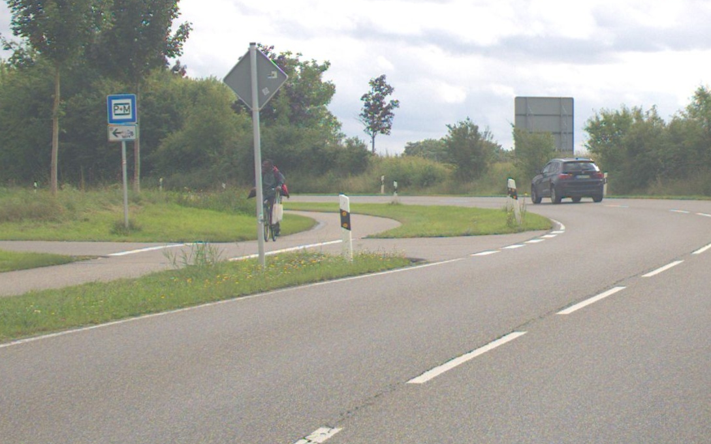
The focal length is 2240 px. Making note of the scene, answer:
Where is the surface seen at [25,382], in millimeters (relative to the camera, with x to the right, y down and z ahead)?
(-2034, 980, 13924)

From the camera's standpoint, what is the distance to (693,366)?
1468cm

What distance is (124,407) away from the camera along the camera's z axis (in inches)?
492

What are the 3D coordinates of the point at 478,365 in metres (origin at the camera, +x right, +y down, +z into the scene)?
(0.81, 0.94, 14.81)

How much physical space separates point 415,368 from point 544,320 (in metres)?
4.22

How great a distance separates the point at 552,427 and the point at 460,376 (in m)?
2.56

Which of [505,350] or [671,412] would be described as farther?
[505,350]

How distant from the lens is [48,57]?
50.0m

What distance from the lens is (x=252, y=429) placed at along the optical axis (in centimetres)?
1157

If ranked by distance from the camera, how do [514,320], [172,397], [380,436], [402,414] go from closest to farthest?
[380,436] < [402,414] < [172,397] < [514,320]

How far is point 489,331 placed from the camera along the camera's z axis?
17.6m

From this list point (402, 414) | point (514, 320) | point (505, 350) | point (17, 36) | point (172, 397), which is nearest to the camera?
point (402, 414)

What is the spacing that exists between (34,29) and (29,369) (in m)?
35.8

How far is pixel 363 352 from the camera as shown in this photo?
52.0ft

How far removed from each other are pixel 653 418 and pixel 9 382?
4204 mm

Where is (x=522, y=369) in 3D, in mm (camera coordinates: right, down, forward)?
(1086, 954, 14533)

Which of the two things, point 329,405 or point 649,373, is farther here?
point 649,373

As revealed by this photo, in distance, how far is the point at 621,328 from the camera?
17790 millimetres

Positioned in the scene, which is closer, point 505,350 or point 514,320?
point 505,350

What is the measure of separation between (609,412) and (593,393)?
94cm

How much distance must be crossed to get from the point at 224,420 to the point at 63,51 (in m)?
38.6

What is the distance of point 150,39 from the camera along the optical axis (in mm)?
56544

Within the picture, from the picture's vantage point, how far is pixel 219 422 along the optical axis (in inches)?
468
